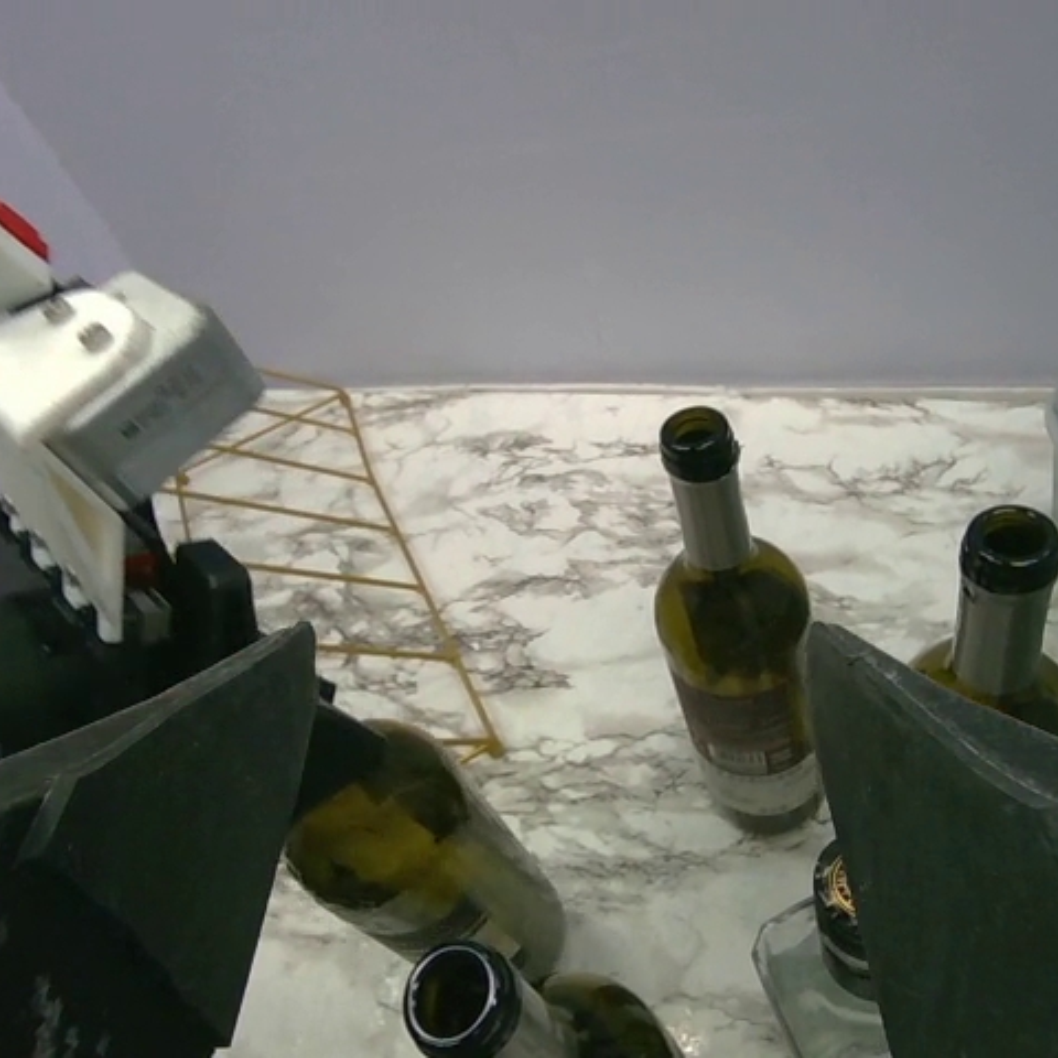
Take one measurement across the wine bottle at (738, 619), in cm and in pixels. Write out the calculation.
Physical span ≈ 6.9 cm
Edge pixels: (658, 625), (809, 615)
Span in pixels = √((809 - 658)² + (625 - 615)²) = 151 px
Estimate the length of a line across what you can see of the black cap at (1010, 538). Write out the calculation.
Physical span ≈ 2.8 cm
Edge pixels: (1010, 505), (1010, 594)
Span in pixels = 594 - 505 = 89 px
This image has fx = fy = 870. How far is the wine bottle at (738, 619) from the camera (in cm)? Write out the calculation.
Distance = focal length · physical span / span in pixels = 870 · 6.9 / 151 = 39.8 cm
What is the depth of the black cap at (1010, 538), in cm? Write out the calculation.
Distance = focal length · physical span / span in pixels = 870 · 2.8 / 89 = 27.4 cm
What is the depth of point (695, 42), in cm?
60.6
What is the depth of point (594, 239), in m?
0.749
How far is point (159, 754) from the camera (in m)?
0.098
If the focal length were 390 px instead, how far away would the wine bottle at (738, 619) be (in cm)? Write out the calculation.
Distance = focal length · physical span / span in pixels = 390 · 6.9 / 151 = 17.8 cm
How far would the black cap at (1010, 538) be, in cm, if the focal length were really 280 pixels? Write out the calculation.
Distance = focal length · physical span / span in pixels = 280 · 2.8 / 89 = 8.8 cm
